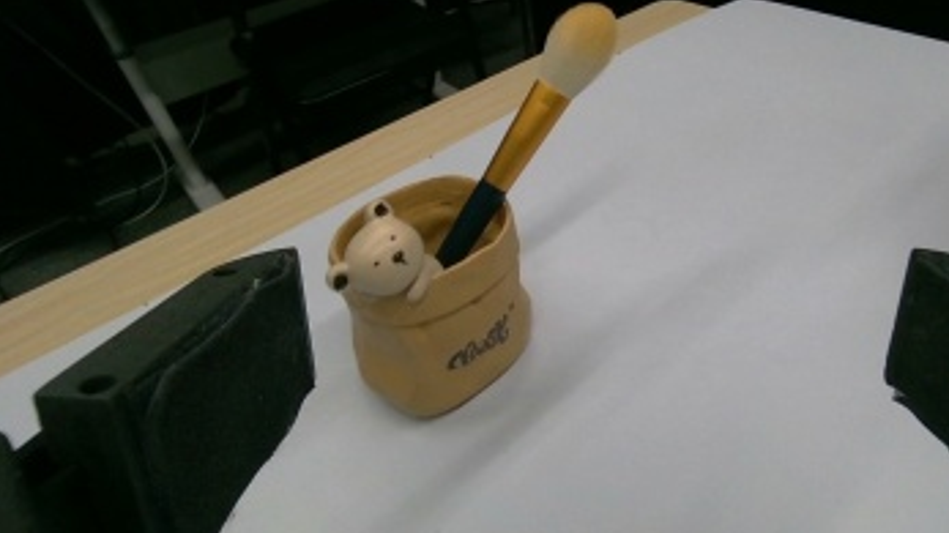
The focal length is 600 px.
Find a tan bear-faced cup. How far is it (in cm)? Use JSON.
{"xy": [438, 318], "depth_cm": 23.3}
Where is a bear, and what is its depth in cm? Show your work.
Position in the image: (386, 266)
Edges: (350, 239), (428, 285)
Apparent span = sqrt((428 - 350)^2 + (285 - 239)^2) = 91 px
Physical span: about 3.2 cm
Depth = focal length * physical span / apparent span = 600 * 3.2 / 91 = 21.1 cm
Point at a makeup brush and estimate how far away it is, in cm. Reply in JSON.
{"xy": [583, 34], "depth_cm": 22.6}
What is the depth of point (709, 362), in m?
0.28
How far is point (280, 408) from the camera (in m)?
0.08
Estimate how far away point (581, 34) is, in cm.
22.6
